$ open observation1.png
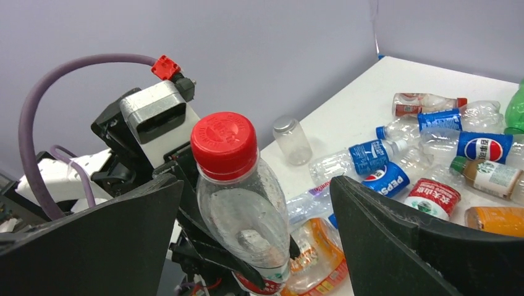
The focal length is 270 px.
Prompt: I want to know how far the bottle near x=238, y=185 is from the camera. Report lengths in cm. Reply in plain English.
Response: The bottle near x=238, y=185 lies at roughly 13.3 centimetres from the camera.

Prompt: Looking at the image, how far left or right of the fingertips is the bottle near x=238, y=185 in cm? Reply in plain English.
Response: For the fingers to line up with the bottle near x=238, y=185, the hand should shift 0.8 centimetres left.

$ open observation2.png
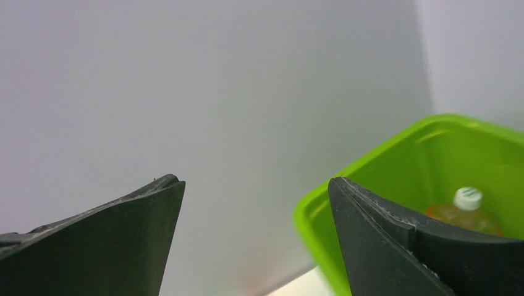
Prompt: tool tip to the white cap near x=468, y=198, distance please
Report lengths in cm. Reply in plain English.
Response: The separation between the fingertips and the white cap near x=468, y=198 measures 39.9 centimetres.

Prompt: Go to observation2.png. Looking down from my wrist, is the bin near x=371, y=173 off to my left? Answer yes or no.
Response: No

